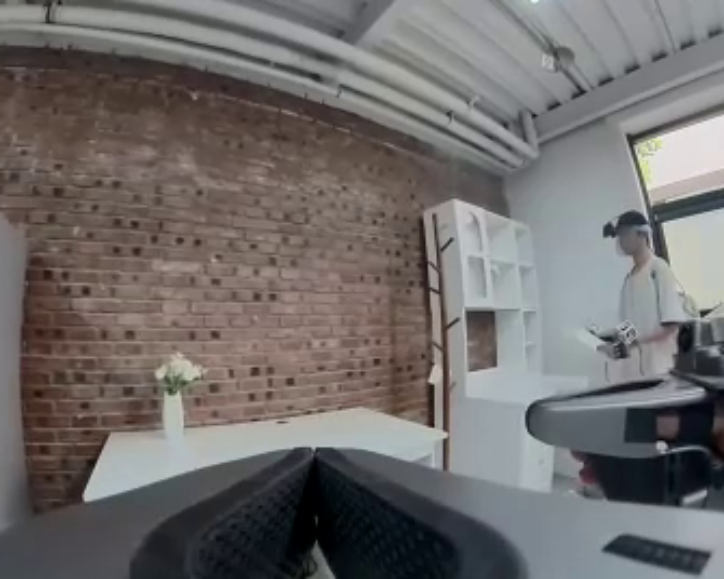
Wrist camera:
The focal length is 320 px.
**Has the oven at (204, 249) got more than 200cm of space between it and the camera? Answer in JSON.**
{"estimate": null}

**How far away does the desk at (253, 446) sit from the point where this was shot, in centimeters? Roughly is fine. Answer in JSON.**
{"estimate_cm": 106}

